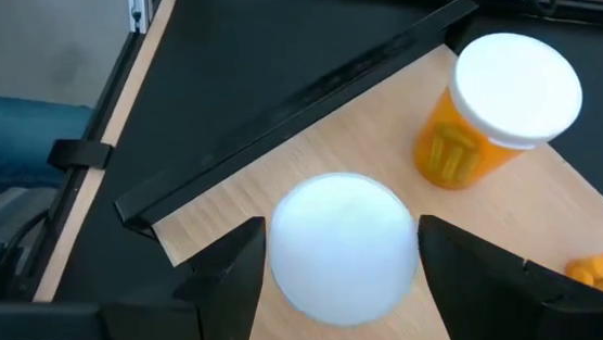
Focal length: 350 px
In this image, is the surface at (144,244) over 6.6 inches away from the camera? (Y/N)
Y

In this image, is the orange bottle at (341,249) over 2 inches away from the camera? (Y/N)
Y

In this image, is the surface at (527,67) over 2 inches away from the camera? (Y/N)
Y

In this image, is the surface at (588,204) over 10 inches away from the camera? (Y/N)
N

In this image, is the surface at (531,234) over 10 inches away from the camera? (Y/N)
N

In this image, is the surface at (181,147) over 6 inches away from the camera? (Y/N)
Y

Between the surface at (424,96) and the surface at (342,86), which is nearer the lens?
Of the surface at (342,86) and the surface at (424,96), the one in front from the camera's view is the surface at (342,86).

